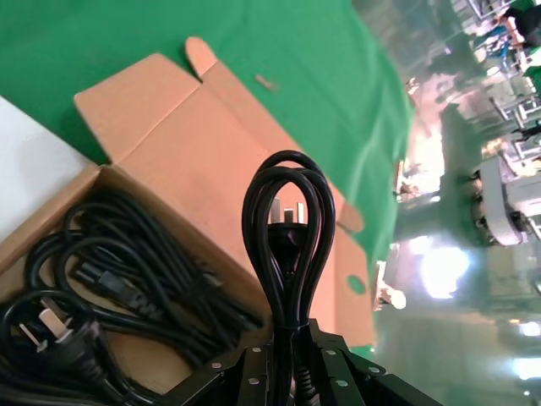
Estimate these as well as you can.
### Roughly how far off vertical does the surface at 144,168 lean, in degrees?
71

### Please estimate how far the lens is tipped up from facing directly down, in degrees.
43

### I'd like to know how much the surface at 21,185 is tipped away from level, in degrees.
0

